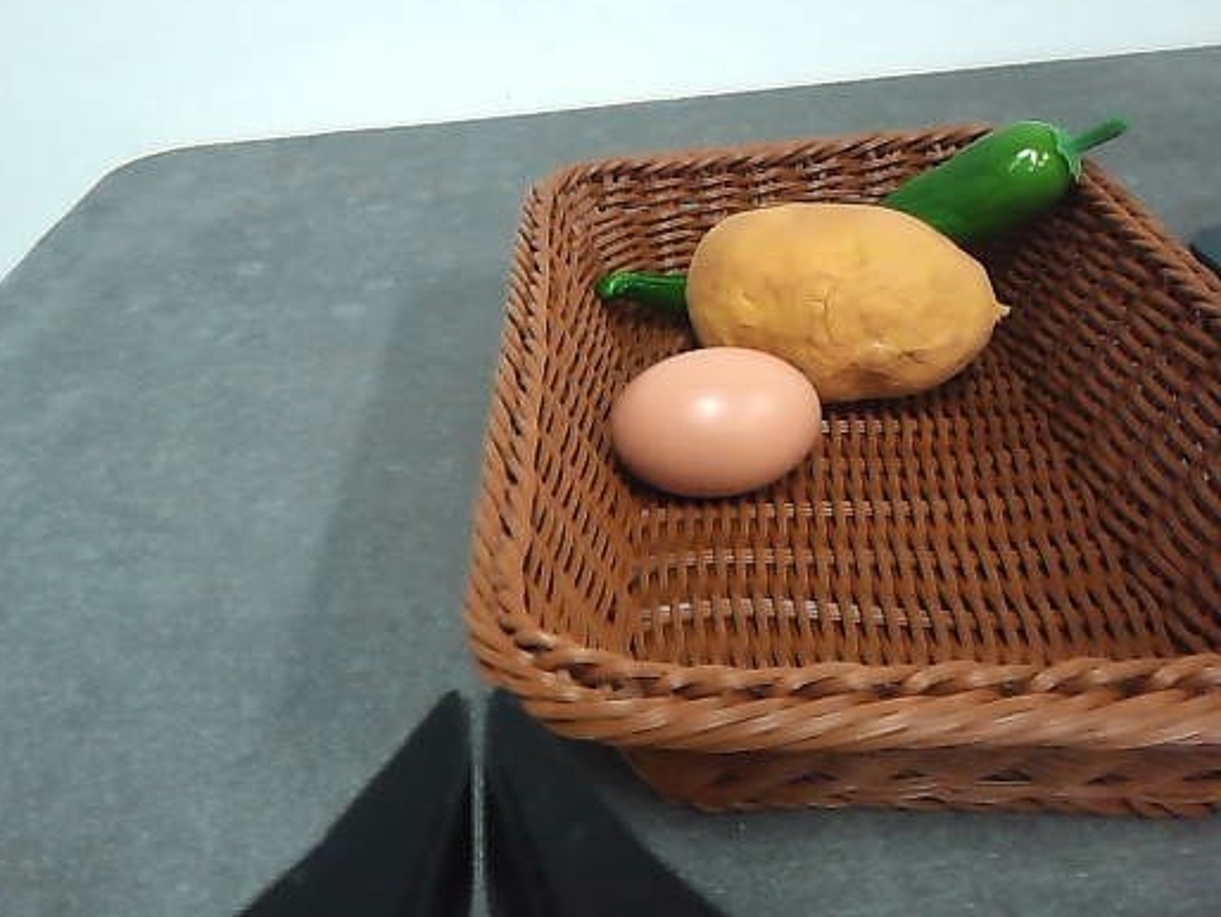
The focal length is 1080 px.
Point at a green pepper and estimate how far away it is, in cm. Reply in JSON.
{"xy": [987, 181], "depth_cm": 35.7}
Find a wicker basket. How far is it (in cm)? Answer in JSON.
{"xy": [818, 711], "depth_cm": 18.7}
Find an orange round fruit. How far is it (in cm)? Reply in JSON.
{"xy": [839, 302], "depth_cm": 31.8}
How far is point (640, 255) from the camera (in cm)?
42.4
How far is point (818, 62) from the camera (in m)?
0.676
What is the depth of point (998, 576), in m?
0.279
